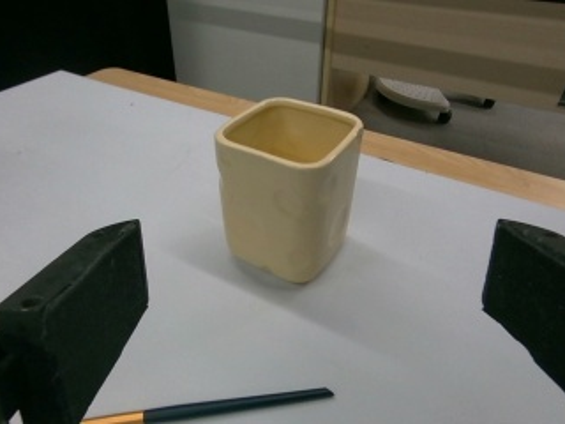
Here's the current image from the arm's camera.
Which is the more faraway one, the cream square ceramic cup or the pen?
the cream square ceramic cup
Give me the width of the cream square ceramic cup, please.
9.2 cm
